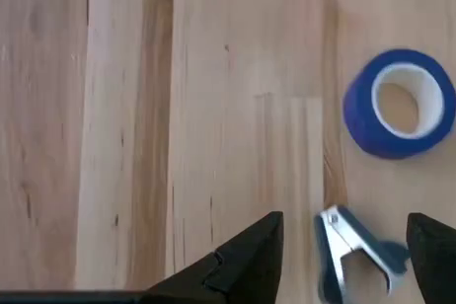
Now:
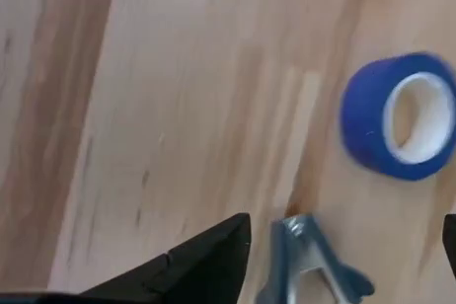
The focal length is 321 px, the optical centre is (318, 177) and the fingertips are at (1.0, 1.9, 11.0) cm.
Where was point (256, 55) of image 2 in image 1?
[266, 98]
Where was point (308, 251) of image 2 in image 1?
[347, 235]
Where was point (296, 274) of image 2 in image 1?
[340, 257]
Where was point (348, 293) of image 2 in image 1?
[392, 265]
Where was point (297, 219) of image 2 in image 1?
[331, 211]
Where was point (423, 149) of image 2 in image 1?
[427, 125]
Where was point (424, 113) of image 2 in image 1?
[418, 96]
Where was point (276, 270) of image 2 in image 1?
[324, 255]
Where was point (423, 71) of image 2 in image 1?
[393, 62]
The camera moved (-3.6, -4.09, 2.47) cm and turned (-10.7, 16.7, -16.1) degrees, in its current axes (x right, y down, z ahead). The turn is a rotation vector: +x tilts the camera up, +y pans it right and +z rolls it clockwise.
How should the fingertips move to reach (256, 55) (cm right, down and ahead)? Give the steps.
In image 1: (266, 98)
Lens distortion: small
Without the rotation = (266, 98) rotated by (10.7, -16.7, 16.1) degrees = (194, -8)
Disparity in y = -8 − 55 = -63 px
Pixels from centre = -8 − 177 = -185 px
Depth = (focal length × move down − pixels from centre × move ahead) / disparity = (321 × (-4.09) − (-185) × 2.47) / (-63) = (-1312.89 − (-456.95)) / (-63) = -855.94 / (-63) = 13.6 cm
Right of the camera = (x − centre x) × depth / focal length = (256 − 318) × 13.6 / 321 = -2.6 cm
Down from the camera = (y − centre y) × depth / focal length = (55 − 177) × 13.6 / 321 = -5.2 cm
Offset = (right, down, depth) − fingertips = (-2.6, -5.2, 13.6) − (1.0, 1.9, 11.0) = (-3.6, -7.1, 2.6) cm
Would closing now pinch that exact spot? no
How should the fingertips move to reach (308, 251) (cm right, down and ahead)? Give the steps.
In image 1: (347, 235)
Lens distortion: small
Without the rotation = (347, 235) rotated by (10.7, -16.7, 16.1) degrees = (245, 168)
Disparity in y = 168 − 251 = -83 px
Pixels from centre = 168 − 177 = -9 px
Depth = (focal length × move down − pixels from centre × move ahead) / disparity = (321 × (-4.09) − (-9) × 2.47) / (-83) = (-1312.89 − (-22.23)) / (-83) = -1290.66 / (-83) = 15.6 cm
Right of the camera = (x − centre x) × depth / focal length = (308 − 318) × 15.6 / 321 = -0.5 cm
Down from the camera = (y − centre y) × depth / focal length = (251 − 177) × 15.6 / 321 = 3.6 cm
Offset = (right, down, depth) − fingertips = (-0.5, 3.6, 15.6) − (1.0, 1.9, 11.0) = (-1.5, 1.7, 4.6) cm
Would closing now pinch that exact spot? no
